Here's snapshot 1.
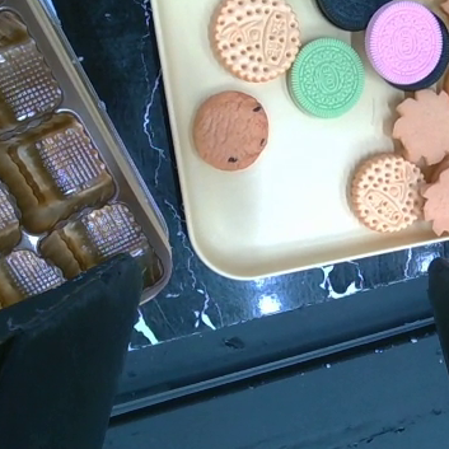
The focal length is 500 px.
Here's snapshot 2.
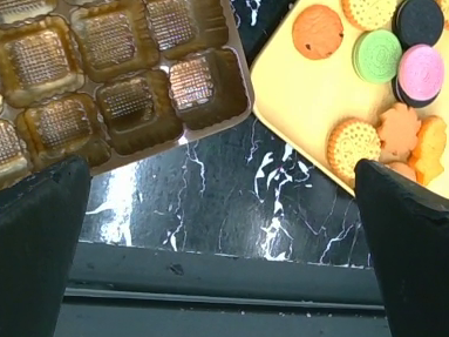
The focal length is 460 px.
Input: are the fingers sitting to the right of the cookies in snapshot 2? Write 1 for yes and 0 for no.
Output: 0
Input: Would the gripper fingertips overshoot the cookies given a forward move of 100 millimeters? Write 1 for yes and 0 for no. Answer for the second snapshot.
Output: 0
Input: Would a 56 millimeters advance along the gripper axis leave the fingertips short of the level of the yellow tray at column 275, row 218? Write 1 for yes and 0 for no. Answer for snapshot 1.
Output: 1
